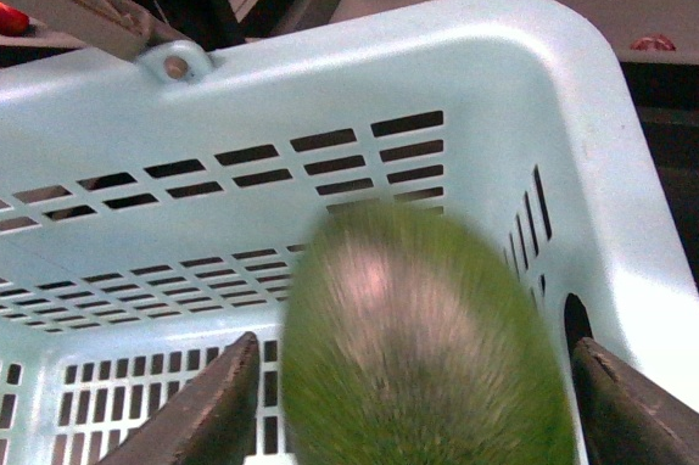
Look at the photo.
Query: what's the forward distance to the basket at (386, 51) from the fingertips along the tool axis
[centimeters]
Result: 7.7 centimeters.
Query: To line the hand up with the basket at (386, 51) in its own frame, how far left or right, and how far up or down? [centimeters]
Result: To line the gripper up with the basket at (386, 51) in its own frame, it should move 0.4 centimeters left and 4.7 centimeters up.
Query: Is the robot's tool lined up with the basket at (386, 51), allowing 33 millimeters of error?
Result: No
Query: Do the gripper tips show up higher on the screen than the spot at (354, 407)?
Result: Yes.
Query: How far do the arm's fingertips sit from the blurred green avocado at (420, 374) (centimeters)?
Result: Around 1.0 centimeters to the blurred green avocado at (420, 374).
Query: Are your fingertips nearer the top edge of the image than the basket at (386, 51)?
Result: No.
